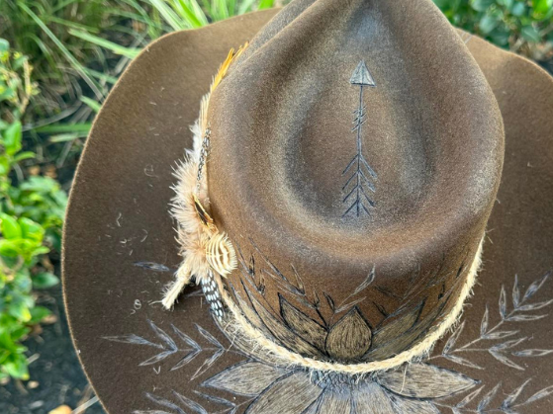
**Question:** the wide hat brim located at (x=490, y=342) or the pinched hat crown located at (x=343, y=177) nearer to camera
A: the wide hat brim
B: the pinched hat crown
**Answer:** B

**Question:** the feather located at (x=195, y=201) or the spot at (x=524, y=295) nearer to camera
A: the feather located at (x=195, y=201)
B: the spot at (x=524, y=295)
**Answer:** A

**Question:** the jute hat band located at (x=224, y=259) or the spot at (x=138, y=254) nearer to camera
A: the jute hat band located at (x=224, y=259)
B: the spot at (x=138, y=254)
**Answer:** A

**Question:** Can you tell if the spot at (x=340, y=71) is more than 30 cm away from the camera?
A: No
B: Yes
**Answer:** B

**Question:** Is the spot at (x=237, y=115) out past 30 cm from the camera?
A: Yes
B: No
**Answer:** A

